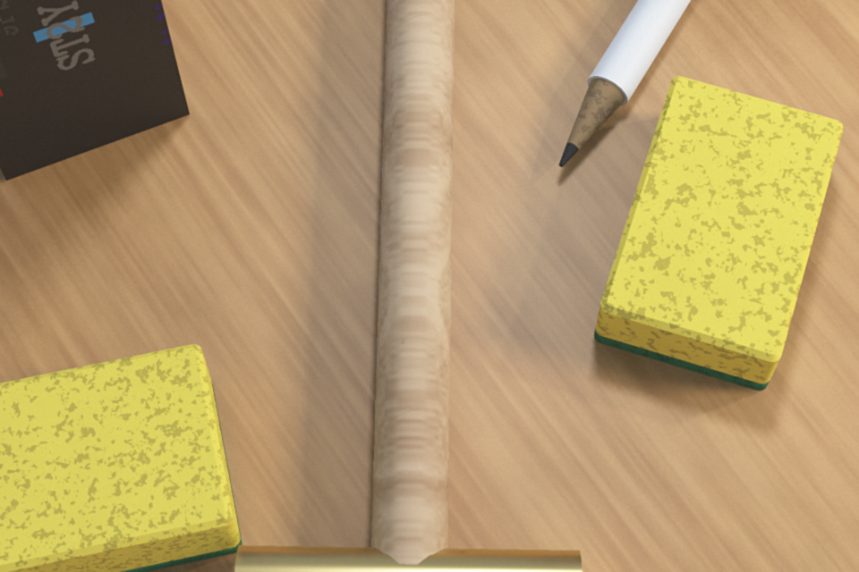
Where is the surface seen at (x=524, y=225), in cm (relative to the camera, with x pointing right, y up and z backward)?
(3.4, 2.2, -66.6)

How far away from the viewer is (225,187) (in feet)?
2.206

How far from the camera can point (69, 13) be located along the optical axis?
0.598m

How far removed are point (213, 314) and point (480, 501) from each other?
0.115m

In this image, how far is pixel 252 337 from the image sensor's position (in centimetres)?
64.9

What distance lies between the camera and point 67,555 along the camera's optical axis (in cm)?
58.2

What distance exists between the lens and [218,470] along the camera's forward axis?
1.944ft

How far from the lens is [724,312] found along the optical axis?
0.619 m

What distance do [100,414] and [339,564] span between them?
0.300ft

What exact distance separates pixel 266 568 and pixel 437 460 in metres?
0.066

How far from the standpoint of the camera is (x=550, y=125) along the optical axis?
0.682 metres

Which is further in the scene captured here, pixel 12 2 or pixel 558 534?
pixel 558 534

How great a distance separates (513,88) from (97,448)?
20.8 centimetres

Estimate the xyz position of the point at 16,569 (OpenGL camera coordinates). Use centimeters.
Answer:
(-12.9, -8.9, -58.1)

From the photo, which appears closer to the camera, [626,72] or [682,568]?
[682,568]

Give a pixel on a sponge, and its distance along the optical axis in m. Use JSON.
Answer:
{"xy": [718, 233], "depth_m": 0.631}

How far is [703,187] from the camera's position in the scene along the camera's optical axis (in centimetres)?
63.8

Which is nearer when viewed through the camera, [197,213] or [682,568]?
[682,568]
